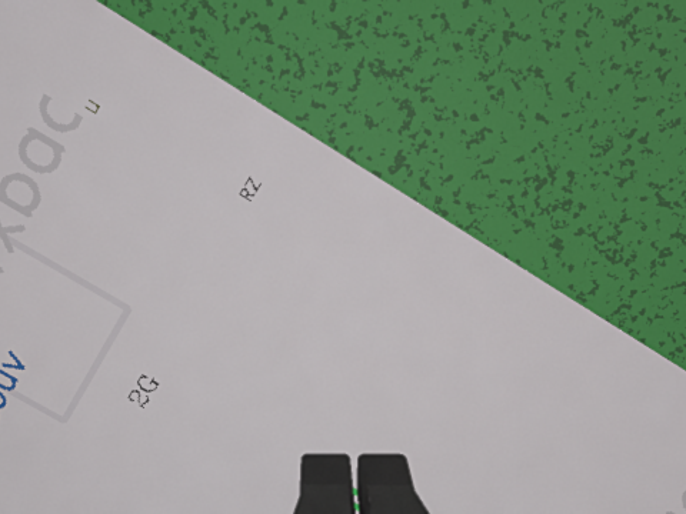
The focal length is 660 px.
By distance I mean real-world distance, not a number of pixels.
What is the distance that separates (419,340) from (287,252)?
0.127 feet

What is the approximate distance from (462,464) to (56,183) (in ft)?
0.400

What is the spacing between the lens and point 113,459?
17.1 centimetres

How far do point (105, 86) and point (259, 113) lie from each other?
3.5 cm

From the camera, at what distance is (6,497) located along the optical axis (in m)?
0.174

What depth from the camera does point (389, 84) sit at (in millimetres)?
148

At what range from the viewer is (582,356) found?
165mm

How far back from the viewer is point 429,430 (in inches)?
6.67

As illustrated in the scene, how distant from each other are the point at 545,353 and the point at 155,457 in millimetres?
102

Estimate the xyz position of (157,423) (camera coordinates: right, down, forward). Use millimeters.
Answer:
(-48, 43, 168)

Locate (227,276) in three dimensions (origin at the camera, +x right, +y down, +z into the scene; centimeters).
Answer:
(-2.8, 0.5, 15.9)

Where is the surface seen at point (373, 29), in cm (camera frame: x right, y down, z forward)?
(0.7, -4.9, 14.5)

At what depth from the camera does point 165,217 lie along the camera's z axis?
6.09 inches

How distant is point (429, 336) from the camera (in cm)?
16.3

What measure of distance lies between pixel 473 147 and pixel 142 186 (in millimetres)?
77

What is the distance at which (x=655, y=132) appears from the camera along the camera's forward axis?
0.151 meters

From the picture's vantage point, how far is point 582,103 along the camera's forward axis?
0.149 m
